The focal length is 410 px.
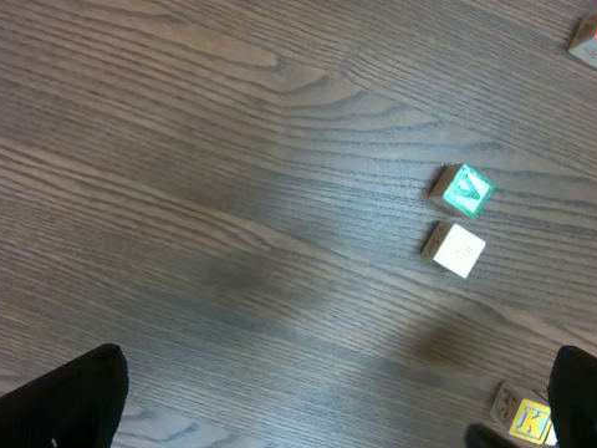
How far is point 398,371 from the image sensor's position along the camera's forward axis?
0.316m

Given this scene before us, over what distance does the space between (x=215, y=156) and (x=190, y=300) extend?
0.109 meters

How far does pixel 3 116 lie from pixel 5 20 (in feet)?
0.216

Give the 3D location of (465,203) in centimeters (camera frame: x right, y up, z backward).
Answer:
(11.9, 1.5, -27.7)

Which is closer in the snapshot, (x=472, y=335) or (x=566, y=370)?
(x=566, y=370)

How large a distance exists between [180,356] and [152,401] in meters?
0.041

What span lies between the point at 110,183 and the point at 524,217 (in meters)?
0.318

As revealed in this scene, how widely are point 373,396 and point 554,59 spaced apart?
30.4 cm

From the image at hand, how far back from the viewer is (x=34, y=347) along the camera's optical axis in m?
0.311

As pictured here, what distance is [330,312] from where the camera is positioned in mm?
313

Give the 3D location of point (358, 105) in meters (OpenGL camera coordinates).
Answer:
(0.046, 0.090, -0.303)

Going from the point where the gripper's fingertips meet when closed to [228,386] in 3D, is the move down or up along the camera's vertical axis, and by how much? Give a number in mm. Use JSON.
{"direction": "down", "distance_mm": 91}

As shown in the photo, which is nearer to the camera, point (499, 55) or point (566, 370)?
point (566, 370)

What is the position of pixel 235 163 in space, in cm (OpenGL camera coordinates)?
(-4.6, 4.5, -30.5)

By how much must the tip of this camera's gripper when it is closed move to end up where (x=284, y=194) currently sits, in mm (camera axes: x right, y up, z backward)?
(-17, 56, -211)

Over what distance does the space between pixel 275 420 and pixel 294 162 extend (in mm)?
200

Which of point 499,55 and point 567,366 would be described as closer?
point 567,366

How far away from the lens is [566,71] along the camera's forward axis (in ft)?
0.993

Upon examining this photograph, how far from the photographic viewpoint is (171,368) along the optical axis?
0.314 metres

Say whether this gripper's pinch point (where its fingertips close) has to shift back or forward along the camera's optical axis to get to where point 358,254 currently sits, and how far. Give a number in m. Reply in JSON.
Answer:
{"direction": "forward", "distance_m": 0.215}

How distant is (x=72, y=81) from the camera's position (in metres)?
0.300

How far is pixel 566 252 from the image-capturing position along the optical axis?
31.2cm

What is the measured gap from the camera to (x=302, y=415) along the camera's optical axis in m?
0.318

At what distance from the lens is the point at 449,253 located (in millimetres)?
280

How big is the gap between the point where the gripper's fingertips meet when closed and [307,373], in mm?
236
